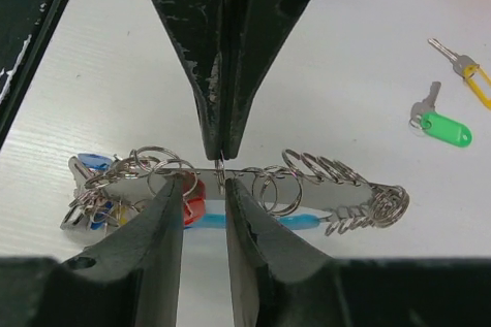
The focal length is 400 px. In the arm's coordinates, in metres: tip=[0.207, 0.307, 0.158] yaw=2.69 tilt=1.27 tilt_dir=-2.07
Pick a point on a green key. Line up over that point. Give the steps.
Green key: at (438, 126)
Going straight down, the gripper lands at: (173, 241)
Error right in the picture ~ 0.227 m
Error up in the picture ~ 0.101 m
Picture right, in the arm's axes = (cos(yaw), sin(yaw)) = (cos(2.69), sin(2.69)) = (-0.900, 0.436)
Picture up, in the arm's axes = (-sin(yaw), cos(yaw)) = (-0.436, -0.900)
Move = error right * picture right + error up * picture up = 0.227 * (-0.900, 0.436) + 0.101 * (-0.436, -0.900) = (-0.248, 0.008) m
Goal = tip + move = (0.207, 0.307) + (-0.248, 0.008) = (-0.041, 0.315) m
Length of the move = sqrt((-0.248)**2 + 0.008**2) = 0.248 m
Already lined up (within 0.02 m)? 0.248 >= 0.02, so no
